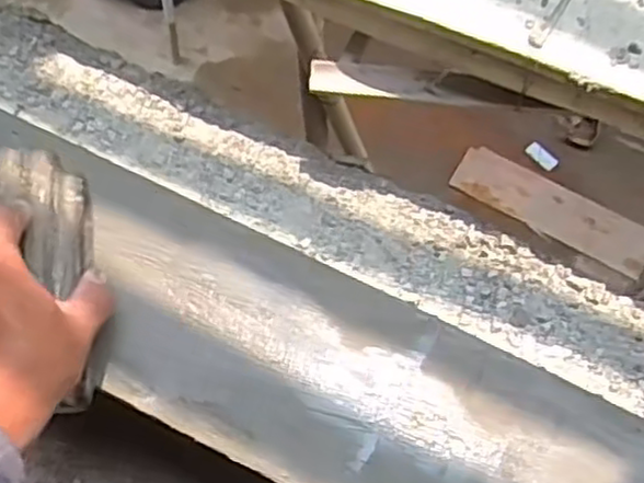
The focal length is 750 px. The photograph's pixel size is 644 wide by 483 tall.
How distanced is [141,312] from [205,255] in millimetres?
59

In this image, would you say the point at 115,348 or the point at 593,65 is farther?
the point at 593,65

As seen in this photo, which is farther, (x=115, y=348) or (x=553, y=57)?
(x=553, y=57)

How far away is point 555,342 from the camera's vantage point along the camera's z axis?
714mm

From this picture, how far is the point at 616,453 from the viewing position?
46.0cm

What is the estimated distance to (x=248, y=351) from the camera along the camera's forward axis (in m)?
0.490

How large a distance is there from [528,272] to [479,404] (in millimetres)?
305

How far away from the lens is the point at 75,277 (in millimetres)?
483

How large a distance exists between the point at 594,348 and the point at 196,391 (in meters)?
0.411

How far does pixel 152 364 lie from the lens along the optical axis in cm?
48.9

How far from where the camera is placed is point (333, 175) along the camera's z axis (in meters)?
0.814

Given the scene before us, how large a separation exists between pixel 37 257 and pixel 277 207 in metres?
0.336

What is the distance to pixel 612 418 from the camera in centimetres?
47.2

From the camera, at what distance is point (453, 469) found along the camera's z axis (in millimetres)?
458

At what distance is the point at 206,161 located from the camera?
812 mm

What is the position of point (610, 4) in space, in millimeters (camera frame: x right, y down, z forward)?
(242, -193, 675)

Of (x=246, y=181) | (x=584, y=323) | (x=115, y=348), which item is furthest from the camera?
(x=246, y=181)

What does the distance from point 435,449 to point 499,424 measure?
4.6 centimetres

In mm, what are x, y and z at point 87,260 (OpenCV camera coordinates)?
(-152, 14, 494)

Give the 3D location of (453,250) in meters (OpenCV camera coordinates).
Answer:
(0.133, 0.012, 0.768)

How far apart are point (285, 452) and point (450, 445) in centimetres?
10.5

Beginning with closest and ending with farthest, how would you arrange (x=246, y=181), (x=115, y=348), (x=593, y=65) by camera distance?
(x=115, y=348) < (x=593, y=65) < (x=246, y=181)

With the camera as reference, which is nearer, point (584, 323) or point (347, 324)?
point (347, 324)
